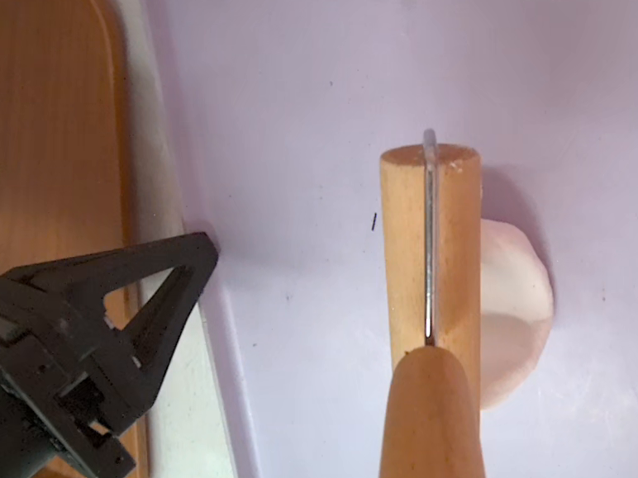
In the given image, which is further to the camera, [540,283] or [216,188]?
[216,188]

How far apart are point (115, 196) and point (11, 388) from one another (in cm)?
12.4

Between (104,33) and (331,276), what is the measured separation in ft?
0.494

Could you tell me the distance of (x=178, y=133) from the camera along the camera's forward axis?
0.983 feet

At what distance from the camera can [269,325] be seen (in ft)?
0.995

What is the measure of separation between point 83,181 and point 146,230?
1.66 inches

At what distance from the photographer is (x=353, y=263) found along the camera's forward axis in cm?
26.9

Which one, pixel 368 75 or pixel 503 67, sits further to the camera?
pixel 368 75

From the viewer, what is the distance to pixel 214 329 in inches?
12.43

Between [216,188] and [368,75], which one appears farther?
[216,188]

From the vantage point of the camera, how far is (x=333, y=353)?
0.945ft

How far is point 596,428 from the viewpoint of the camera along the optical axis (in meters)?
0.228

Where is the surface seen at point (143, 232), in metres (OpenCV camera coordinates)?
(-0.090, -0.003, 0.330)

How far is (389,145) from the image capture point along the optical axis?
0.807 ft

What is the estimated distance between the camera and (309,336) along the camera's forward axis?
0.292 m

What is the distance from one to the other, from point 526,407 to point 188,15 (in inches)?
9.10

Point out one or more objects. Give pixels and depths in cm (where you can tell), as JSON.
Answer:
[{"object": "dough", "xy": [514, 314]}, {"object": "wooden roller", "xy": [407, 261], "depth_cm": 15.4}]

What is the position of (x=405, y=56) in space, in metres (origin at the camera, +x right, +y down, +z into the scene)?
(0.037, -0.071, 0.233)
